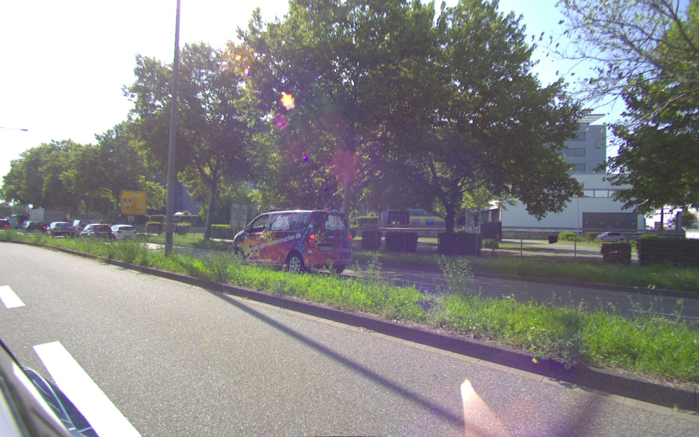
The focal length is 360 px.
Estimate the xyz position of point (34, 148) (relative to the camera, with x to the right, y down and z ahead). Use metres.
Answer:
(-55.59, -12.08, 65.12)

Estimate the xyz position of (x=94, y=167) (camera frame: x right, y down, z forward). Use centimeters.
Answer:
(-2912, -563, 4242)

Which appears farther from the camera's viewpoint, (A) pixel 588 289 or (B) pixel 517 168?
(B) pixel 517 168

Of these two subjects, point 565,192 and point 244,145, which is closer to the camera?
point 565,192

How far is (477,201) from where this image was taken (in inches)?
1405

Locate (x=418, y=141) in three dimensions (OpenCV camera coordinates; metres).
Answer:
(3.15, -3.13, 15.46)

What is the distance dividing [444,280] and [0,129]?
4313 centimetres

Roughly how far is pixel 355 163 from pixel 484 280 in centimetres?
1136

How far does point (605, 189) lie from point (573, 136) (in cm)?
5108

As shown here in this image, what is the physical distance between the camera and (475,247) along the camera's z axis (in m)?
21.6

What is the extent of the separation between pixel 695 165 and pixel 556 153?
9.32m

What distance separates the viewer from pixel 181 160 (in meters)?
25.4

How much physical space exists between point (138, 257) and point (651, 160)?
23863mm

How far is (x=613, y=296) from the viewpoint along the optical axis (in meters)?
8.33

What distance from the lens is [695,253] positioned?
15.2 metres

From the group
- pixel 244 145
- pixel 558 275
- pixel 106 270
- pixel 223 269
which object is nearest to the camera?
pixel 223 269

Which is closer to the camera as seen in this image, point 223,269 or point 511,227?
point 223,269

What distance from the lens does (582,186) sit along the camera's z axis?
21968 millimetres

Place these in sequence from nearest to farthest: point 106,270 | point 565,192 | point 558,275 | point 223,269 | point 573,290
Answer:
point 223,269 < point 573,290 < point 558,275 < point 106,270 < point 565,192

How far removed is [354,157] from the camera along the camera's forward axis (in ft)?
65.0

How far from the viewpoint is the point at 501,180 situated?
19990 mm

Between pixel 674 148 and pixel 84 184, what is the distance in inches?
2045

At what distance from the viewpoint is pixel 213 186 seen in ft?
96.0
